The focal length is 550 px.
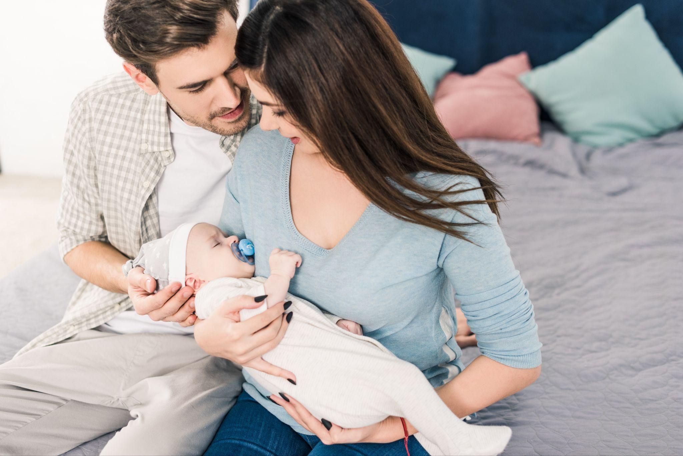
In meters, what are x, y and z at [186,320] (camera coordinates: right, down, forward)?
(-0.36, 0.21, 1.28)

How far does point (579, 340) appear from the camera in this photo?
1.50 metres

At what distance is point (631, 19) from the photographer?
2.71m

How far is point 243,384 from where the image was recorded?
130 centimetres

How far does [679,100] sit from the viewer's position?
8.43 ft

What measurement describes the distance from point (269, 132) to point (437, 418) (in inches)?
27.7

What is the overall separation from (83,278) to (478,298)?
1091 millimetres

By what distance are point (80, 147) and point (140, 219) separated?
0.24 m

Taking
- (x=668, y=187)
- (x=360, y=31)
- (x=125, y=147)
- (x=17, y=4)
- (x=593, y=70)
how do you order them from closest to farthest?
(x=360, y=31), (x=125, y=147), (x=668, y=187), (x=593, y=70), (x=17, y=4)

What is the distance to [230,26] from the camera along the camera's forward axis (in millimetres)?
1262

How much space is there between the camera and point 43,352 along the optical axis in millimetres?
1330

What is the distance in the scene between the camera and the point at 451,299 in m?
1.22

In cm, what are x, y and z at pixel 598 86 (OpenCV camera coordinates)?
(125, -69, 267)

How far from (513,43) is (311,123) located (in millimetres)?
2492

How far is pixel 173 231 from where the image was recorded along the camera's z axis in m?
1.32

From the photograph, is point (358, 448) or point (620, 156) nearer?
point (358, 448)

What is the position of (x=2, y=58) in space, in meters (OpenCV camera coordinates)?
(-2.10, -1.05, 3.40)

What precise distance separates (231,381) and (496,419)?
2.09 feet

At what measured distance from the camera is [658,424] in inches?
47.8

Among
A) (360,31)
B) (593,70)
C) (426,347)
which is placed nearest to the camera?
(360,31)

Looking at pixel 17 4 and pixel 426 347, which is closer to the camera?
pixel 426 347

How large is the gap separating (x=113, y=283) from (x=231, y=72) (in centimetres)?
62
